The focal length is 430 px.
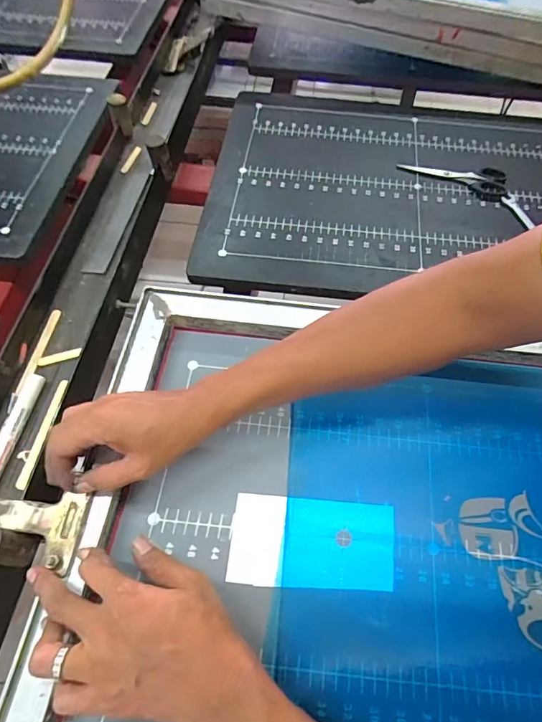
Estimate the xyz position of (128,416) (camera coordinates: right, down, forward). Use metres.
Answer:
(-0.109, 0.045, 0.343)

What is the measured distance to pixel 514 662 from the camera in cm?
31.8

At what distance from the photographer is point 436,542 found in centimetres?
36.4

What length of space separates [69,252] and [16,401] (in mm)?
208

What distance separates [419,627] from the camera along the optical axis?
0.331 m

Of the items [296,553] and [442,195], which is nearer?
[296,553]

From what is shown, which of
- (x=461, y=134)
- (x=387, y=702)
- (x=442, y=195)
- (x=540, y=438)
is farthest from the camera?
(x=461, y=134)

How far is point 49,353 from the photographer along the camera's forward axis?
0.483 m

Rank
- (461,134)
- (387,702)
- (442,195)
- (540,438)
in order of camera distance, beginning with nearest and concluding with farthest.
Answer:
(387,702)
(540,438)
(442,195)
(461,134)

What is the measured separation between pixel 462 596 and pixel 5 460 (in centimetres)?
42.5

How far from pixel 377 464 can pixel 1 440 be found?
0.355 meters

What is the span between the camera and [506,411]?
0.428 m

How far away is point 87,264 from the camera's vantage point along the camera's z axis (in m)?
0.548

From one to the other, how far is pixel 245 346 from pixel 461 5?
2.199ft

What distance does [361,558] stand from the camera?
361mm

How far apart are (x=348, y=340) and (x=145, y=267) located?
5.219 feet

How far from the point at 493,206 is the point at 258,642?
1.957 ft

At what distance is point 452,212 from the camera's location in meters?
0.578

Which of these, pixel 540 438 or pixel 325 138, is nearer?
pixel 540 438

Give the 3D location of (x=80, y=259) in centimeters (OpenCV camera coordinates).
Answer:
(-23.1, -12.3, 55.2)

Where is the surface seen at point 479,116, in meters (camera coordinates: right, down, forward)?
(0.345, -0.401, 0.691)

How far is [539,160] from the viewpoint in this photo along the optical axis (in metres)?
0.633

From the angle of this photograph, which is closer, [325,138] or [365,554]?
[365,554]
